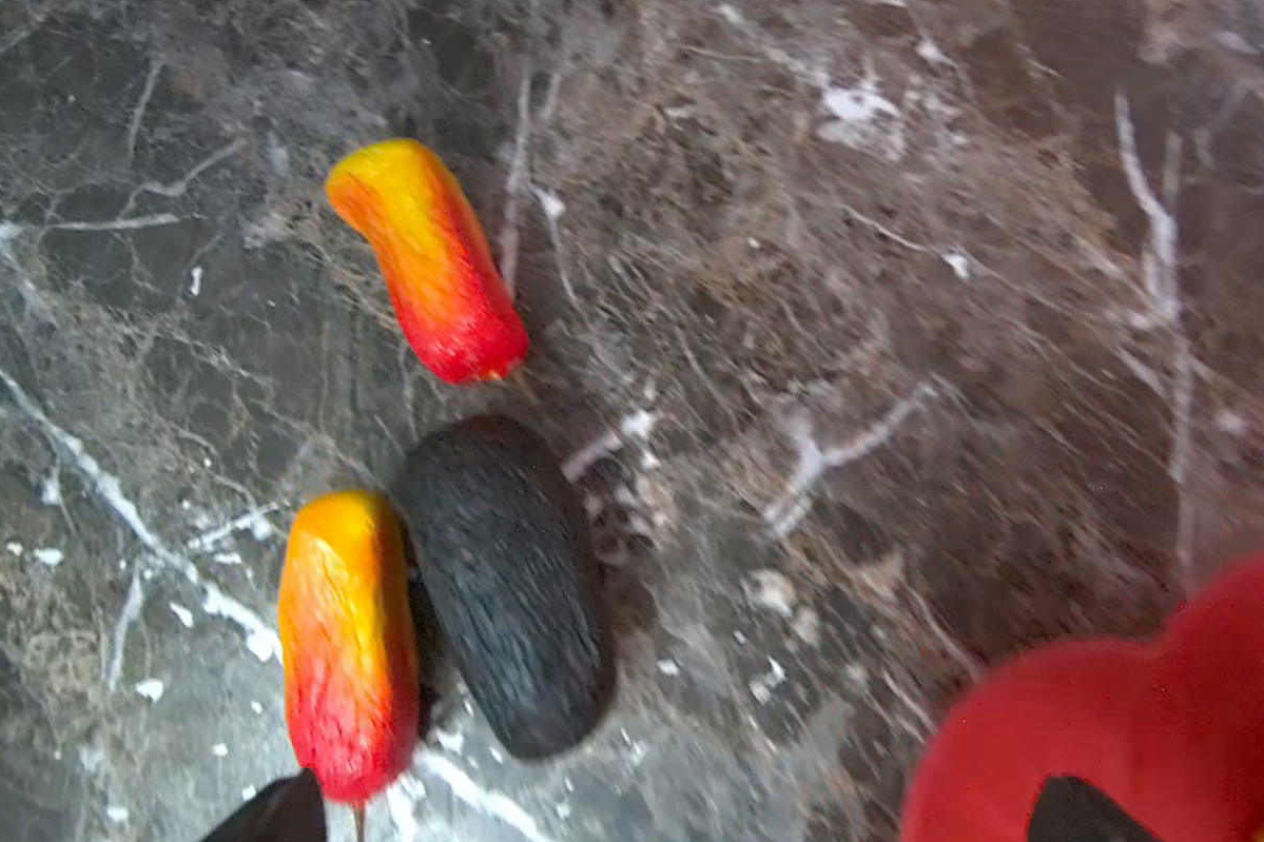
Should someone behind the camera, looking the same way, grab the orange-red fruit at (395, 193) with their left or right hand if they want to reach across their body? Right.
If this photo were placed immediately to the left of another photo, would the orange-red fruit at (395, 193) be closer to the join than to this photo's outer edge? No.
